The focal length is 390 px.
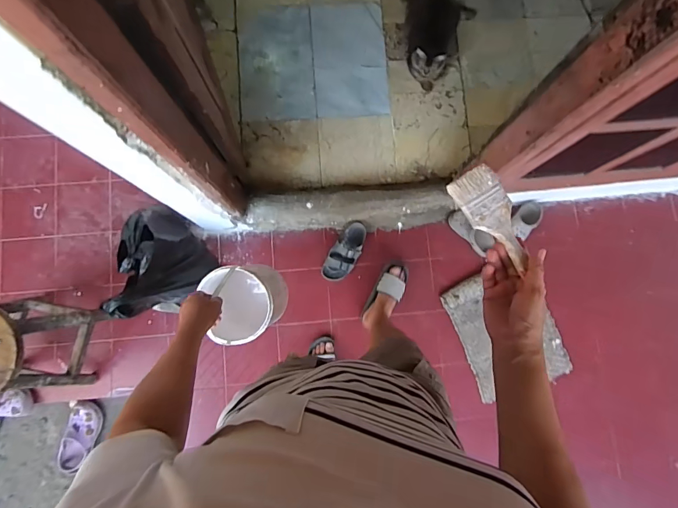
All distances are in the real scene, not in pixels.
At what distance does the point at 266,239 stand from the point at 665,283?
1641mm

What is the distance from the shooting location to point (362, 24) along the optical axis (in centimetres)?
162.7

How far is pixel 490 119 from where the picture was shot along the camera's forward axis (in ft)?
5.090

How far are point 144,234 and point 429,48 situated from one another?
3.985 ft

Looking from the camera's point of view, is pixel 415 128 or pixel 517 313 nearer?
pixel 517 313

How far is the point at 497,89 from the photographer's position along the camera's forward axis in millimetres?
1548

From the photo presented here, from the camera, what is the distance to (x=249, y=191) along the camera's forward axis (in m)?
1.605

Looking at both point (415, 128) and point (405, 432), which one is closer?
point (405, 432)

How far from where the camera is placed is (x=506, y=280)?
56.2 cm

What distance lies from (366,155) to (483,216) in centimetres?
107.9

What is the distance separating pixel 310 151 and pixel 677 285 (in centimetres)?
159.4

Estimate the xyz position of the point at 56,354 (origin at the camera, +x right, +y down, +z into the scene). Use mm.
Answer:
(-1101, 389, 1533)

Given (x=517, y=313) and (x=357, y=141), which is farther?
(x=357, y=141)

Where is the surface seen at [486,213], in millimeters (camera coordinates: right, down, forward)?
(201, -55, 527)

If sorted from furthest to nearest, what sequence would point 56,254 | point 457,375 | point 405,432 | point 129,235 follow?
point 56,254
point 457,375
point 129,235
point 405,432

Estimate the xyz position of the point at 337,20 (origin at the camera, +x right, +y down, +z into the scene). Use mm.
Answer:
(-5, -989, 1633)

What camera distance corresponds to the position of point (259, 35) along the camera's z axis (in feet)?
5.258

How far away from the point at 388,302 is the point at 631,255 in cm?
107.6

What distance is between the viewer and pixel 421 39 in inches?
60.02

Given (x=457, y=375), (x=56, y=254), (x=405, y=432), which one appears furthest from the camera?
(x=56, y=254)

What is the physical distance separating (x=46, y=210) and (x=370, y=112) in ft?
4.461

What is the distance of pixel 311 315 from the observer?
1.527 m

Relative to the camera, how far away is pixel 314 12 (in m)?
1.636
